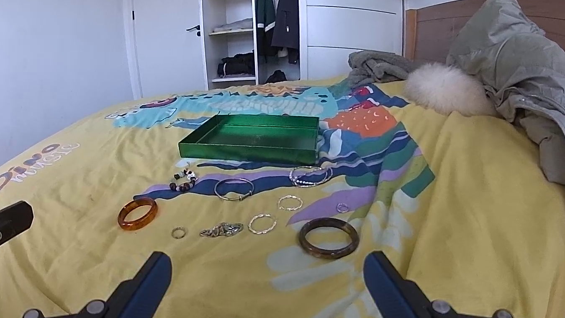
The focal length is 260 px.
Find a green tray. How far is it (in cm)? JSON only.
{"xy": [188, 148], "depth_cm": 54.7}
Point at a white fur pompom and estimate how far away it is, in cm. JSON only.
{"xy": [445, 89], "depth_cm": 45.1}
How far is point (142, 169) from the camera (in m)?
0.525
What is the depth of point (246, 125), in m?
0.725
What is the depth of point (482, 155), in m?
0.268
